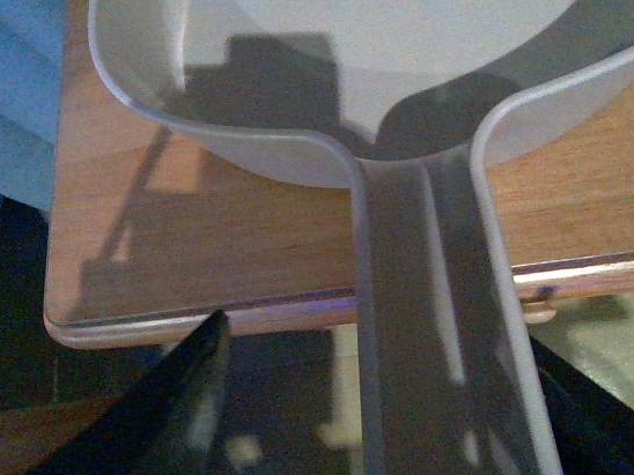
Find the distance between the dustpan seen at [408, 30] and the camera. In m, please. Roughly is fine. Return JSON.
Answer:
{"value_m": 0.19}
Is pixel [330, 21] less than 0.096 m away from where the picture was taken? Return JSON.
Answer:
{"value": false}
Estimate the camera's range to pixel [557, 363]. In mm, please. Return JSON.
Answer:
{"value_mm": 82}
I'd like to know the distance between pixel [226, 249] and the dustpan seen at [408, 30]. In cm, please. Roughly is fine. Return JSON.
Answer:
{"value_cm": 12}
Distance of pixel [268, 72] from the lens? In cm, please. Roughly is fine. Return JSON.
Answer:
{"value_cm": 20}
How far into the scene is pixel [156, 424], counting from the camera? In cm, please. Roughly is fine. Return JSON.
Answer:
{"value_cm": 7}
